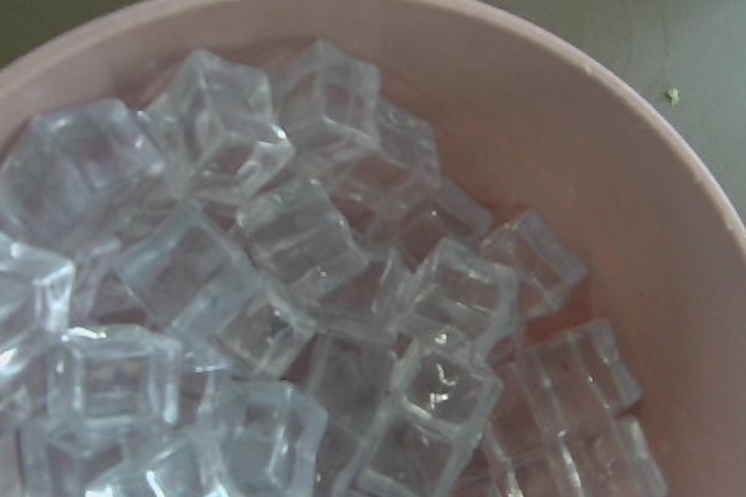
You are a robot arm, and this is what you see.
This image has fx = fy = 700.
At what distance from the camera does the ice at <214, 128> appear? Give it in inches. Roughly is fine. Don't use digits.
six inches
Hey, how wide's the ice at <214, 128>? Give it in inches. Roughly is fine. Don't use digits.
one inch
